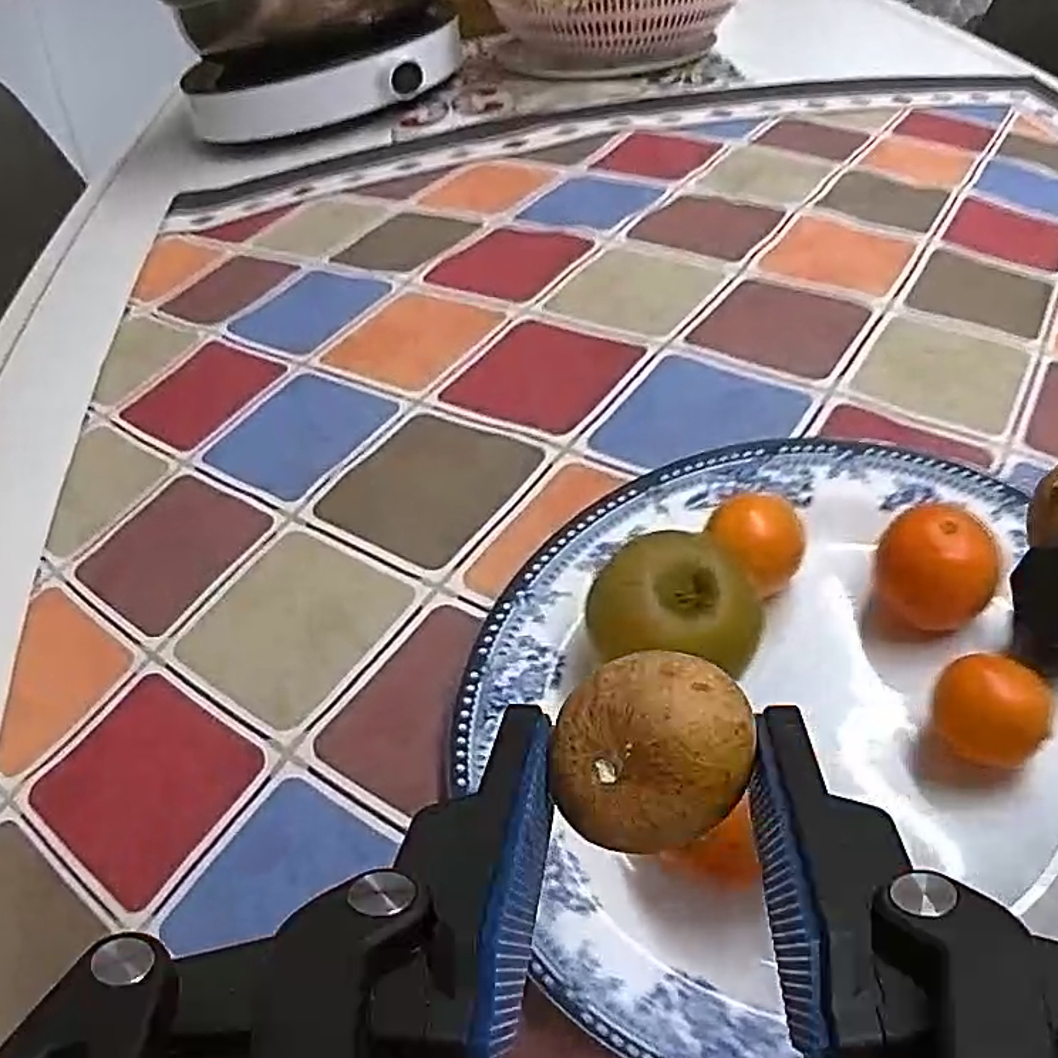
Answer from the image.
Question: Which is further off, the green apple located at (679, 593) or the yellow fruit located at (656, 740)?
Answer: The green apple

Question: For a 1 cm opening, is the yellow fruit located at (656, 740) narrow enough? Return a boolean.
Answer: False

